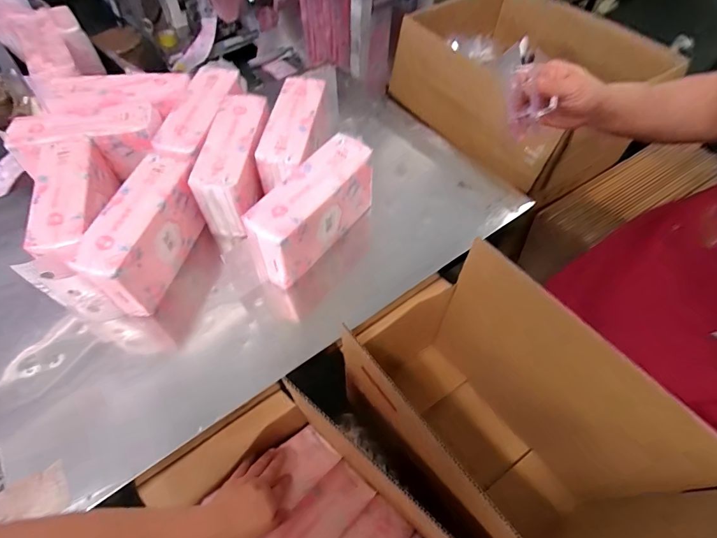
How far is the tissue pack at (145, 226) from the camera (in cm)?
64.8
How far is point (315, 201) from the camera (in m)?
0.625
